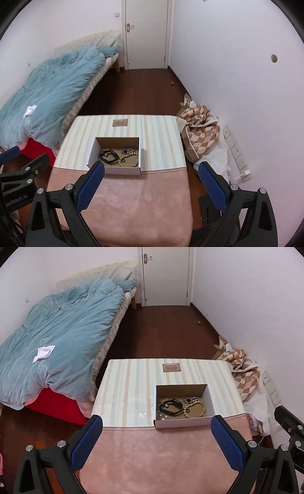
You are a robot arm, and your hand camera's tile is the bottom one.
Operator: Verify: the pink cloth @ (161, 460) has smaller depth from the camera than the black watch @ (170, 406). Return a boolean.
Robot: true
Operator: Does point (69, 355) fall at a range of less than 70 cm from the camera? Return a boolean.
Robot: true
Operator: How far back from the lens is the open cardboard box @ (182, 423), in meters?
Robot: 0.355 m
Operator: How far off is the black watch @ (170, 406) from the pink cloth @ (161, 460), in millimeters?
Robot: 184 mm
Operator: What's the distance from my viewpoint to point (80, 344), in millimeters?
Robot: 502 mm
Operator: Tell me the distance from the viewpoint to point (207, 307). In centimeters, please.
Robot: 163.5 cm
